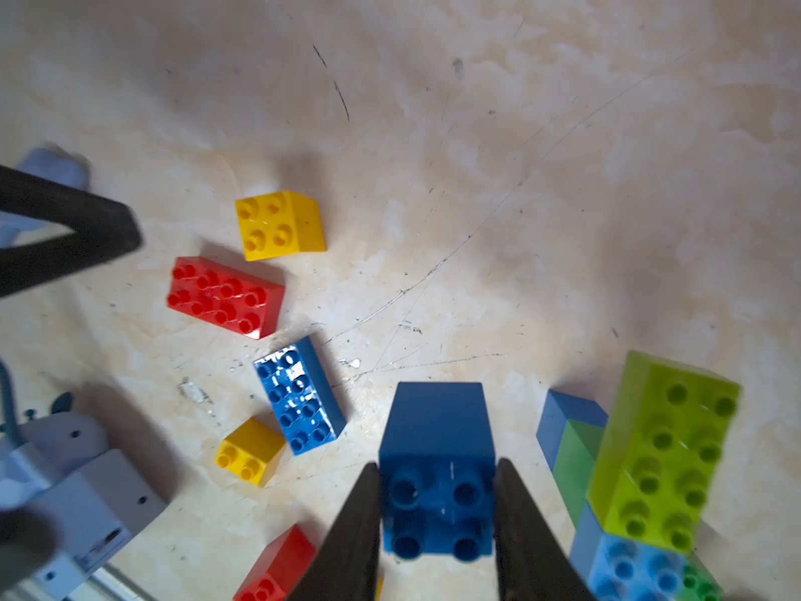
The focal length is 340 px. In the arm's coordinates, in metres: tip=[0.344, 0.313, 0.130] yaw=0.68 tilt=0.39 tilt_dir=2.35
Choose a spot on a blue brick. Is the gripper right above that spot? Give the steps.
Blue brick: at (438, 468)
Going straight down, the gripper lands at: (430, 487)
Offset right in the image ≈ 0.002 m
Offset up in the image ≈ 0.007 m
Image right, in the arm's axes = (cos(yaw), sin(yaw)) = (cos(0.68), sin(0.68)) = (0.778, 0.629)
Image up, in the arm's axes = (-sin(yaw), cos(yaw)) = (-0.629, 0.778)
Move = offset right * image right + offset up * image up = 0.002 * (0.778, 0.629) + 0.007 * (-0.629, 0.778) = (-0.003, 0.007) m
Target = tip + move = (0.344, 0.313) + (-0.003, 0.007) = (0.341, 0.320) m
Length of the move = sqrt((-0.003)^2 + 0.007^2) = 0.008 m
Lined up (within 0.02 m)? 0.008 < 0.02, so yes
